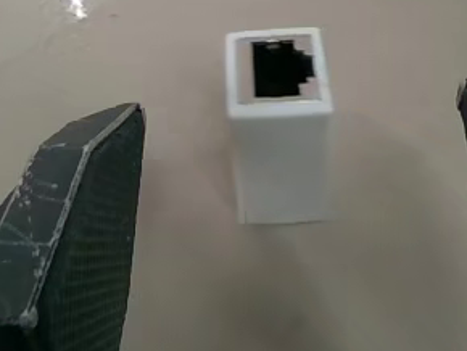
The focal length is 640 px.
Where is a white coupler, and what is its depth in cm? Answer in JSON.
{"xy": [281, 121], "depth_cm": 10.1}
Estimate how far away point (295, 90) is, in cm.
10.8
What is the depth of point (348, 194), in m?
0.12
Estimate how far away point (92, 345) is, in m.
0.07
